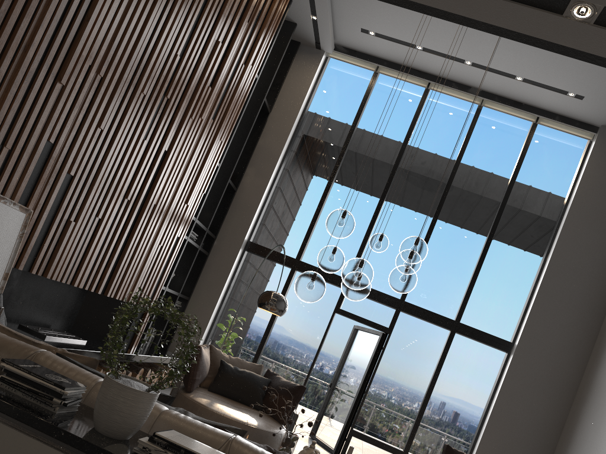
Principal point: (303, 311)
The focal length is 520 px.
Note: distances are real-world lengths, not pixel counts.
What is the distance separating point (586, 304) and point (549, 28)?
635 cm

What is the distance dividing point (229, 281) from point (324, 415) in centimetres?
263

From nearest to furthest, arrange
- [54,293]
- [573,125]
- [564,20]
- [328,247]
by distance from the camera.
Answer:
[564,20] → [328,247] → [54,293] → [573,125]

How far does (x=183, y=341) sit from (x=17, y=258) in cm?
259

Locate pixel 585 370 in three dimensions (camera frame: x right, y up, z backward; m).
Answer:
(3.90, -0.83, -7.15)

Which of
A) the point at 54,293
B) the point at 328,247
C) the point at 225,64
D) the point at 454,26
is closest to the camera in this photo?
the point at 328,247

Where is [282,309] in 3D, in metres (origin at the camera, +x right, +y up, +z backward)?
(-0.21, 0.02, -5.21)

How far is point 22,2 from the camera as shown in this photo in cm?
310

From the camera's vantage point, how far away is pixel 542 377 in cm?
722

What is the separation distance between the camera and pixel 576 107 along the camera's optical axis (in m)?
7.41

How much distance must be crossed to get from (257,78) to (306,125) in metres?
1.38

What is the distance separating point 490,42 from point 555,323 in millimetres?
3904

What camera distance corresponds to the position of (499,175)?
7.91 metres

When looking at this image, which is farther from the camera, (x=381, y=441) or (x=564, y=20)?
(x=381, y=441)

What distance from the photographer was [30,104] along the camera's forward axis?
11.3 ft

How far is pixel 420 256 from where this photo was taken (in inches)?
158

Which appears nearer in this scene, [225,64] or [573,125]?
[225,64]

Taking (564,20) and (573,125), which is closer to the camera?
(564,20)

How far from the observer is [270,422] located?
5619 mm

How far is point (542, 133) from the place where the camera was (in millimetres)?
7899

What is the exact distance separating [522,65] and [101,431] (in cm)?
736

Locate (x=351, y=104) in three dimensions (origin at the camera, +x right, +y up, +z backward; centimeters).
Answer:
(77, 332, -831)

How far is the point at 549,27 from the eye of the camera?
1.81m
